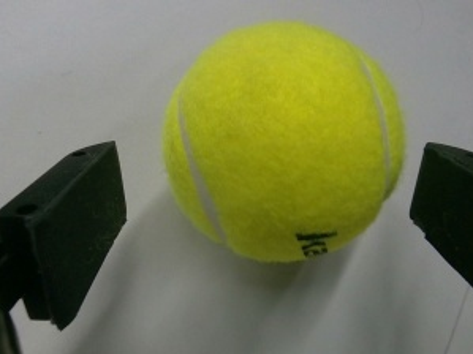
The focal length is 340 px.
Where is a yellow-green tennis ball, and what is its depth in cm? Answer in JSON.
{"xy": [285, 136], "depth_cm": 7.1}
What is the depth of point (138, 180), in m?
0.124
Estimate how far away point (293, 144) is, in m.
0.071
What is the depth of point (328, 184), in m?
0.074
